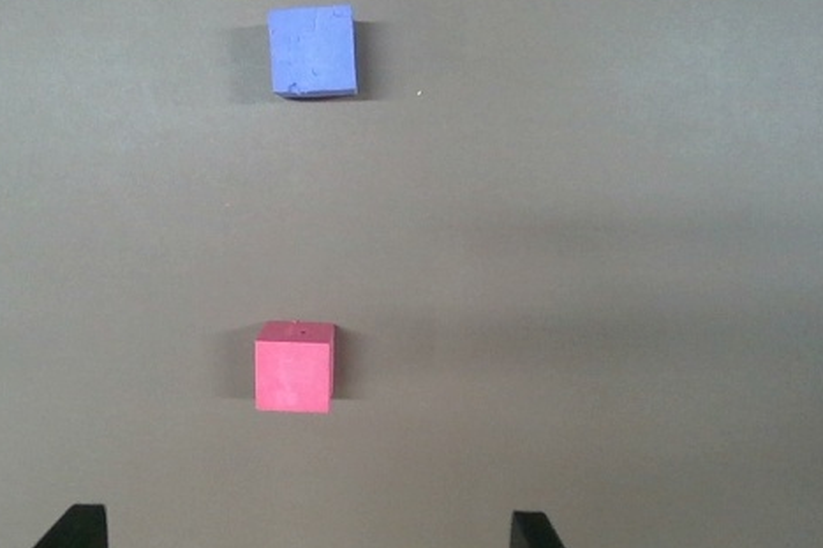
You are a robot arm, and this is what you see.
* **spatial distance the purple-blue cube near (312, 48) to the pinkish-red cube near (295, 365):** 24.3 cm.
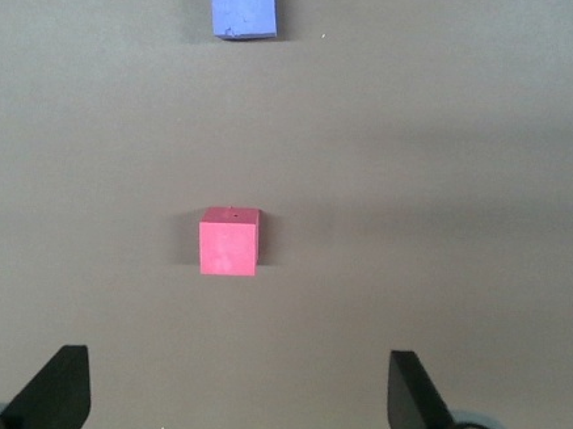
* **spatial distance the purple-blue cube near (244, 3) to the pinkish-red cube near (227, 240):** 24.2 cm.
